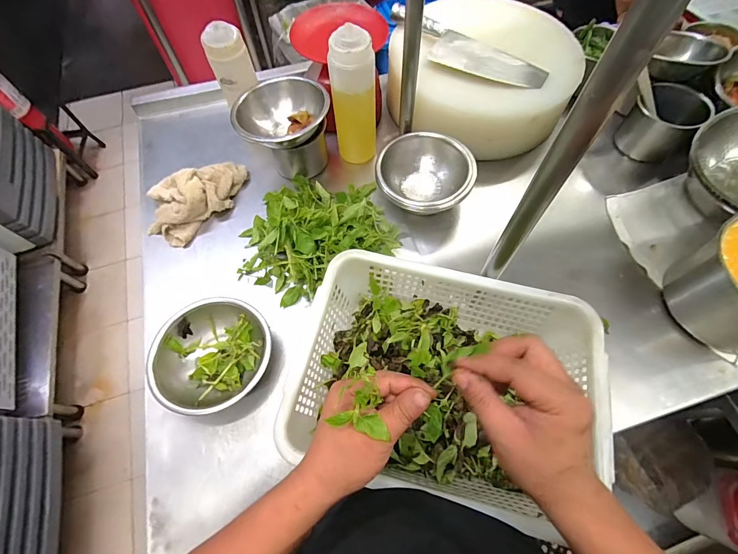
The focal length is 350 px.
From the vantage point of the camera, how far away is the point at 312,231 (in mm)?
534

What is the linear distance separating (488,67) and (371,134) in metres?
0.25

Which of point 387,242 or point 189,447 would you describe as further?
point 387,242

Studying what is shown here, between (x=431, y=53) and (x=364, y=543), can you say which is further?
(x=431, y=53)

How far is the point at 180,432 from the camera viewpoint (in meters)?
0.47

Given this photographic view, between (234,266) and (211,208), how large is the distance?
11.6 cm

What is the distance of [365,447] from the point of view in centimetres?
27.8

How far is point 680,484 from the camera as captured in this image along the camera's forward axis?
77.8cm

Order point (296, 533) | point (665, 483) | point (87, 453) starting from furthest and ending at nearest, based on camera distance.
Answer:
1. point (87, 453)
2. point (665, 483)
3. point (296, 533)

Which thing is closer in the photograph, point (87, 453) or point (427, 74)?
point (427, 74)

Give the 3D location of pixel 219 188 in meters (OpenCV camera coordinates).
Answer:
(-0.264, -0.157, 0.612)

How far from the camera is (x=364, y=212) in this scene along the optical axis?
0.57 meters

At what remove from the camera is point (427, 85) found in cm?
66.4

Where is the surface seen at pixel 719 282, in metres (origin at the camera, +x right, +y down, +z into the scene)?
(0.463, 0.007, 0.457)

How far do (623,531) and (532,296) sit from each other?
25.6 cm

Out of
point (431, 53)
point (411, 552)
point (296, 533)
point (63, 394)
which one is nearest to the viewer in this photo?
point (411, 552)

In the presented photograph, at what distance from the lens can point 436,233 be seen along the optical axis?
613 mm

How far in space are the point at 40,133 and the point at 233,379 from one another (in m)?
1.82

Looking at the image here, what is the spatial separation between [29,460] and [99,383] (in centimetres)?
43.5

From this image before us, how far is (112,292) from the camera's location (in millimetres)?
1570

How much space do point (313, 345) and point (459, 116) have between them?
1.678ft

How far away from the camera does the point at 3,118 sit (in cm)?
137.0

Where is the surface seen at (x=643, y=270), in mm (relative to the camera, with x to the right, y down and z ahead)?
(448, -11, 564)
